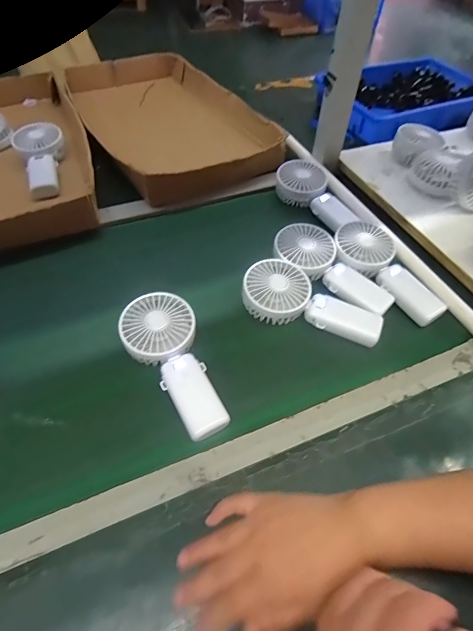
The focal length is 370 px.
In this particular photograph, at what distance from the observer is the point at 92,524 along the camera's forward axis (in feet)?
1.090

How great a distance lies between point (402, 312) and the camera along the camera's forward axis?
19.64 inches

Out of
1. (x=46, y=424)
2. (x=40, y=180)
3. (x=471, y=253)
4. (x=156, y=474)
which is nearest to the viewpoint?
(x=156, y=474)

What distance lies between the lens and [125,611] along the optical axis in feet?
0.967

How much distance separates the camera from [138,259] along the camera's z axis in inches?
23.82

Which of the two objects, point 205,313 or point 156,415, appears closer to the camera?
point 156,415

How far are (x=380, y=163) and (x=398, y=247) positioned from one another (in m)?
0.236

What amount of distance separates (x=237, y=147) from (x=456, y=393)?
1.924ft

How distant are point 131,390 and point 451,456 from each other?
35.9 centimetres

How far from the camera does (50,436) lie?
1.305 feet

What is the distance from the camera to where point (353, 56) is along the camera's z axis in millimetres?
550

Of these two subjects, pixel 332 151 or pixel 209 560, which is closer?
pixel 209 560

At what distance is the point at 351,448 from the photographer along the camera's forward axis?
0.376 metres

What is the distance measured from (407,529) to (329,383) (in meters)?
0.197

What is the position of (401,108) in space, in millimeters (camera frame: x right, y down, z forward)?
(375, -472, 835)

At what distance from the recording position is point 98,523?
0.332 metres

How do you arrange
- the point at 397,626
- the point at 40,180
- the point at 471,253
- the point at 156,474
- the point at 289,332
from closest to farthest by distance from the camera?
the point at 397,626, the point at 156,474, the point at 289,332, the point at 471,253, the point at 40,180

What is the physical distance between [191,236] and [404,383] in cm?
41.1

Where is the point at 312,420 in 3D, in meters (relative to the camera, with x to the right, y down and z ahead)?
(0.084, 0.115, 0.401)

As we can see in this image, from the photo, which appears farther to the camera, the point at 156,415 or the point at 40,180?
the point at 40,180

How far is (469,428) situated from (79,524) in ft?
1.327

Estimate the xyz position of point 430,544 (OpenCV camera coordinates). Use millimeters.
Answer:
(150, 176, 282)

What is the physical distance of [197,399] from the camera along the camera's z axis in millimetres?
395
